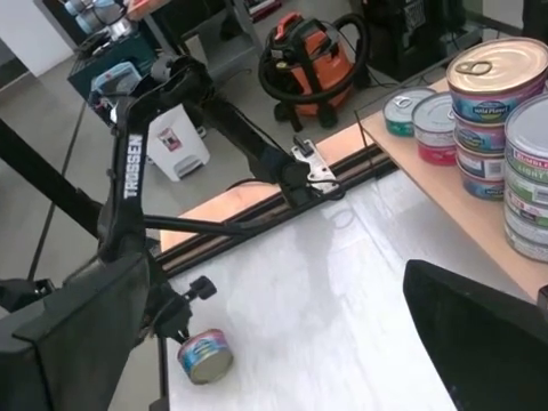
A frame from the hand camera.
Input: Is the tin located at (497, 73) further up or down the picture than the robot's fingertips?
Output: Up
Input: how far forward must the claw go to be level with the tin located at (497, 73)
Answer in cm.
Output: 29.1 cm
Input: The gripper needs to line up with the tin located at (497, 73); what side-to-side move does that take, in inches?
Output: Right: 9.4 in
